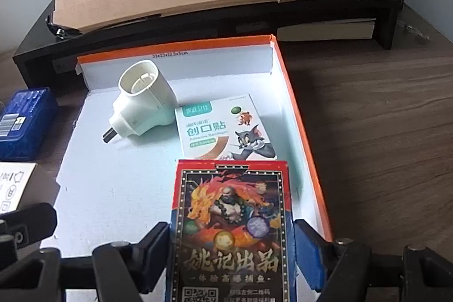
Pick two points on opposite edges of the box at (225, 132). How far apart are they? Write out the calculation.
Actual size ≈ 6.9 cm
Edge pixels: (180, 140), (263, 126)
Size in pixels = sqrt((263 - 180)^2 + (140 - 126)^2) = 84 px
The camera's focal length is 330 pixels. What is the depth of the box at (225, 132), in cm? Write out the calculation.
Distance = focal length * actual size / size in pixels = 330 * 6.9 / 84 = 27.1 cm
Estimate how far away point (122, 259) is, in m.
0.088
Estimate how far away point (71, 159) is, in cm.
31.1
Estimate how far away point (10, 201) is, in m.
0.145
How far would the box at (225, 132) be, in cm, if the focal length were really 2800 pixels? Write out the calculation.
Distance = focal length * actual size / size in pixels = 2800 * 6.9 / 84 = 230.0 cm
